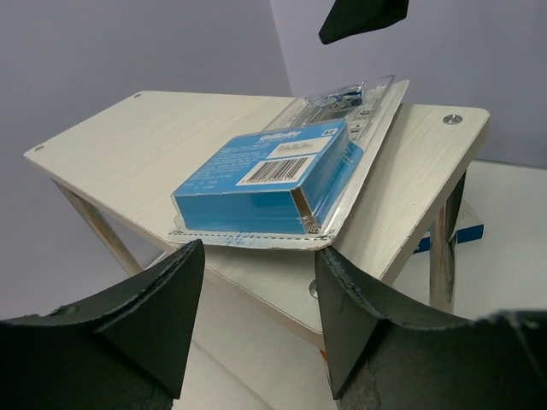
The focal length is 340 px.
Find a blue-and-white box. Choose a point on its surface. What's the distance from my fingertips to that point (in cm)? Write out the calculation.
Where the fingertips would meet: at (260, 247), depth ≈ 14.9 cm
Blue-and-white box: at (272, 181), depth ≈ 15.6 cm
Ahead = object depth - fingertip depth = 15.6 - 14.9 = 0.7 cm
Right of the fingertips ≈ 0.5 cm
Down from the fingertips ≈ -3.0 cm
Distance = √(ahead² + right² + down²) = √(0.7² + 0.5² + (-3.0)²) = 3.1 cm
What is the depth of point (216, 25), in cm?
73.9
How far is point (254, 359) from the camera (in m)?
0.436
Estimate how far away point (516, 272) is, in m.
0.496
